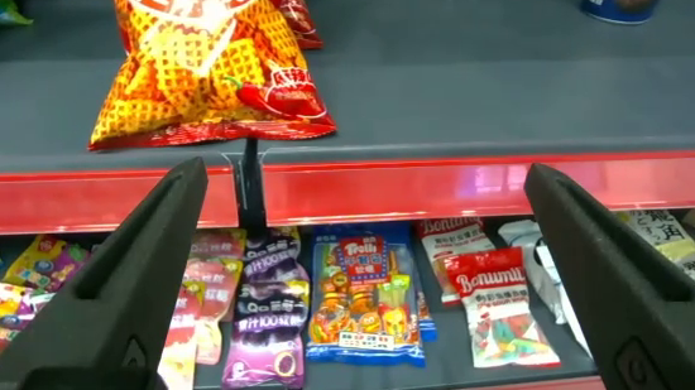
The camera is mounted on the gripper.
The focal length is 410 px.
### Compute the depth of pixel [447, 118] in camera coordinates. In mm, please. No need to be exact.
293 mm

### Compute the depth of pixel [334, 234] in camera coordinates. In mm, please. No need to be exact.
668 mm

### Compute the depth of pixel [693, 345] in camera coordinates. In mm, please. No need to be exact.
70 mm

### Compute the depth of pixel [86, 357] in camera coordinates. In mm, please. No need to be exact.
65 mm

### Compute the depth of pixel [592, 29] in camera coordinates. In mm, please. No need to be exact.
402 mm

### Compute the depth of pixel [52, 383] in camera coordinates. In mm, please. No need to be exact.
62 mm

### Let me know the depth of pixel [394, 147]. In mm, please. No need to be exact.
265 mm

